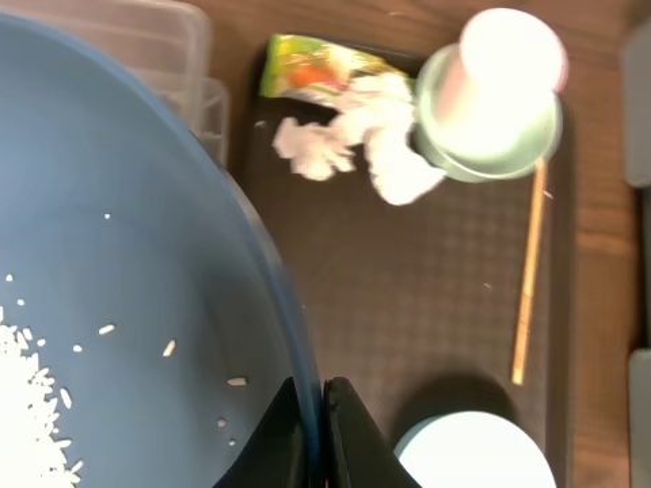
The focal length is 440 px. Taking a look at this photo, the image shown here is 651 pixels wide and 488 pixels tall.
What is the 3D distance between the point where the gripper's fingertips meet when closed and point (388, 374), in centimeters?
26.4

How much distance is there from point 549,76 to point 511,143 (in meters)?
0.061

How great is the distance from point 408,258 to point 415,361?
8.2 cm

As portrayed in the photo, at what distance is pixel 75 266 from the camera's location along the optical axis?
13.4 cm

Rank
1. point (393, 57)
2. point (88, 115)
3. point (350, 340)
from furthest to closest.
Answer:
point (393, 57) > point (350, 340) > point (88, 115)

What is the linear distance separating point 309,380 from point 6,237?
0.394 ft

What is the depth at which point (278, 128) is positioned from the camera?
1.209 ft

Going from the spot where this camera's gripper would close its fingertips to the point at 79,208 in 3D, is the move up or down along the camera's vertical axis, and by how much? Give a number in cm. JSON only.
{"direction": "up", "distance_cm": 4.5}

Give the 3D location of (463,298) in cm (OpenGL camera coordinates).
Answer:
(11.3, -4.5, -36.5)

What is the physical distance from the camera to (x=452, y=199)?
381 millimetres

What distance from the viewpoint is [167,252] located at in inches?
4.99

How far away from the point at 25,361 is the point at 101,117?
3.24 inches

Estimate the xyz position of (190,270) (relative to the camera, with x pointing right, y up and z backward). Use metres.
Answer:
(-0.039, -0.008, -0.125)

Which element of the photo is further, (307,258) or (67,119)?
(307,258)

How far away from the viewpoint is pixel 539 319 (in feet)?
1.214

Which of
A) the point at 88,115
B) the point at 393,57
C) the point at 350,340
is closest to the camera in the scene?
the point at 88,115

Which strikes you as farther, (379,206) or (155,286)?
(379,206)

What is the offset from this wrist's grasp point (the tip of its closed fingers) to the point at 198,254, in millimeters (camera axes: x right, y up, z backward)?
(-31, 31, -27)

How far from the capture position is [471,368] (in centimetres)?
35.6

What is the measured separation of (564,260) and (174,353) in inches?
14.07

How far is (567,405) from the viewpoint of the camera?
1.186ft

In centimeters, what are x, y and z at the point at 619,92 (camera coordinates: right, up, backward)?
(28.2, 14.6, -43.0)

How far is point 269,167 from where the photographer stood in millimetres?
364

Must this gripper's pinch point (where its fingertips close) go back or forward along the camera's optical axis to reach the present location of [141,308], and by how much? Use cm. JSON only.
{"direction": "forward", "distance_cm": 3.6}

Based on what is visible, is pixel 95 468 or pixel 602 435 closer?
pixel 95 468

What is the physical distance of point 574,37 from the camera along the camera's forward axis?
1.427 ft

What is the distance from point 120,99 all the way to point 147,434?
0.097m
